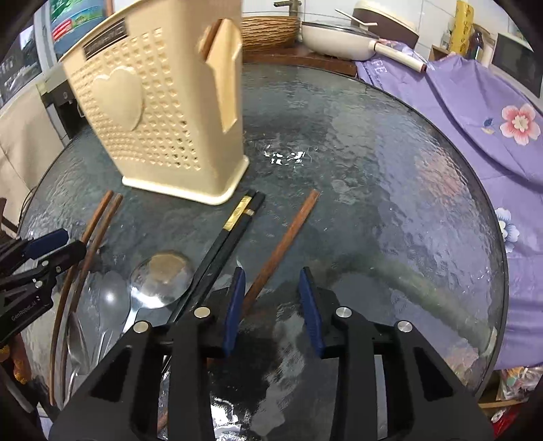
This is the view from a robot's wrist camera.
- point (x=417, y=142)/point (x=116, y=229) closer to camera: point (x=116, y=229)
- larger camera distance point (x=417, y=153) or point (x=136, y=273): point (x=417, y=153)
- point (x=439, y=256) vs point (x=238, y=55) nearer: point (x=238, y=55)
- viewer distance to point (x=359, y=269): 13.4 cm
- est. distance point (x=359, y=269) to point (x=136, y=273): 15.8 cm
